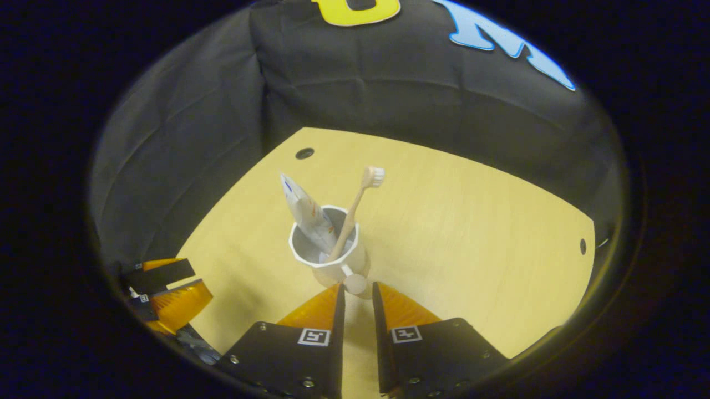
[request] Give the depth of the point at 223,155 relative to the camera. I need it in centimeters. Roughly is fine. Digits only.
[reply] 69
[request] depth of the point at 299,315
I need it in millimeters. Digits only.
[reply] 90
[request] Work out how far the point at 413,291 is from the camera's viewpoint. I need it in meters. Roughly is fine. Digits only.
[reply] 0.21
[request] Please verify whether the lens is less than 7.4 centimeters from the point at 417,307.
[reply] No.
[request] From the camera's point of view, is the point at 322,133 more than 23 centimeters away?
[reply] Yes.
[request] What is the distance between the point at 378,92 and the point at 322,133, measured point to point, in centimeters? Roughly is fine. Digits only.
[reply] 21
